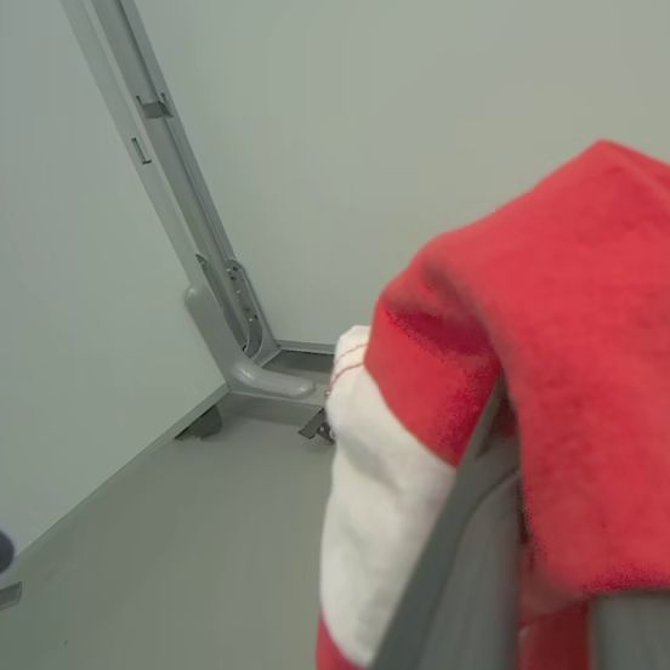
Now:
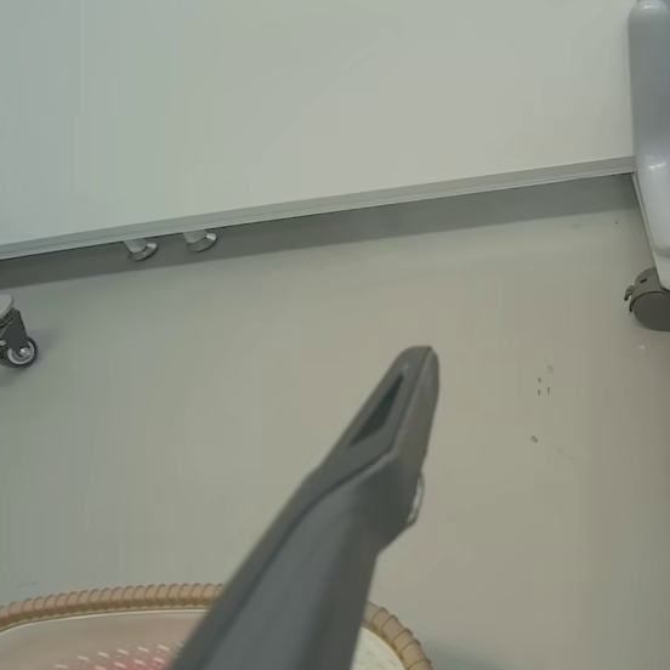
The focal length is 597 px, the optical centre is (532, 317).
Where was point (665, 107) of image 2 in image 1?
out of view
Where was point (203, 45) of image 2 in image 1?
hidden
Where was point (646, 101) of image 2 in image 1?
out of view
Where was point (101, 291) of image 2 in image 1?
hidden
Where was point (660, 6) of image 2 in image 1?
out of view
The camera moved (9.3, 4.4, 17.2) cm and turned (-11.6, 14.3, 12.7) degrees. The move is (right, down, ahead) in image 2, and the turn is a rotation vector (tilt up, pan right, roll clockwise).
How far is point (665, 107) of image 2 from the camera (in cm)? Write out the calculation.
Match in image 1: out of view, so can't triangulate
Estimated depth ≈ 59.8 cm
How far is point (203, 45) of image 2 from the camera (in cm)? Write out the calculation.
Match in image 1: hidden, so can't triangulate
Estimated depth ≈ 56.8 cm
